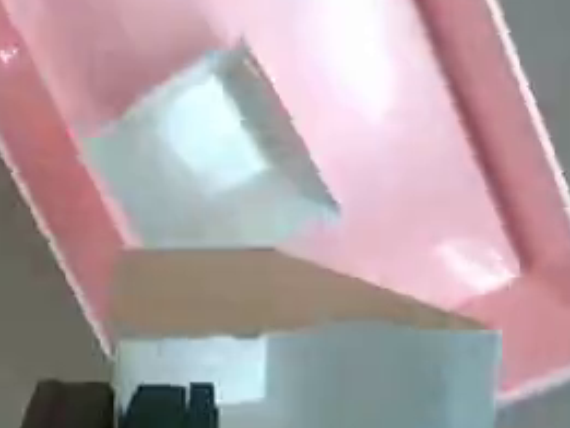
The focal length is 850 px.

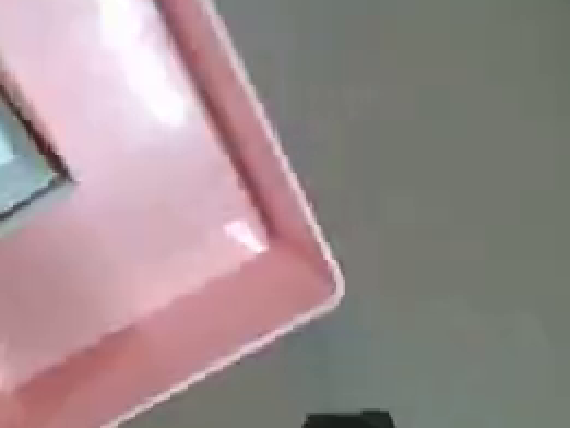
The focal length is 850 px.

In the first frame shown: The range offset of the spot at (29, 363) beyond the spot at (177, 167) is 178 millimetres.
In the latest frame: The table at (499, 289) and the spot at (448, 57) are 179 millimetres apart.
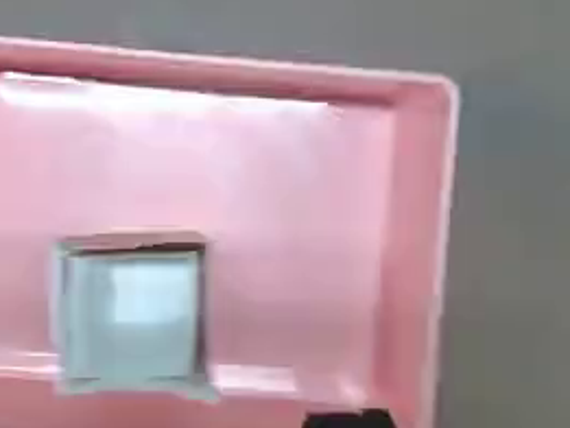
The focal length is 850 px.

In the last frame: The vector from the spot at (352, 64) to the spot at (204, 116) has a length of 113 millimetres.
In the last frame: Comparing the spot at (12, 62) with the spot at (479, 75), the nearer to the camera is the spot at (12, 62).
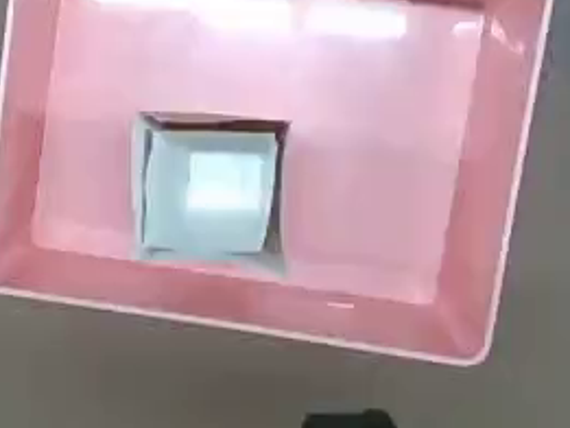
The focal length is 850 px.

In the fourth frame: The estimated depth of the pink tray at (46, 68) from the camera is 581 millimetres.
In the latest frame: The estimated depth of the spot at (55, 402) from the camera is 636 millimetres.
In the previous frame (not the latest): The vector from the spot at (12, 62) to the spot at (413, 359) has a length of 322 millimetres.
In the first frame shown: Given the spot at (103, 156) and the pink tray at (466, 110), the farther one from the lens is the pink tray at (466, 110).
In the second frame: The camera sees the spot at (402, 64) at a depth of 590 millimetres.
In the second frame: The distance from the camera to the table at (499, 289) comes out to 656 millimetres.
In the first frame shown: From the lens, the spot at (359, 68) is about 496 millimetres away.
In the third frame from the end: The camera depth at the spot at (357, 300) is 623 millimetres.
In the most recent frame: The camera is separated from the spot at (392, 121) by 615 millimetres.
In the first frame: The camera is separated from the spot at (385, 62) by 496 millimetres.
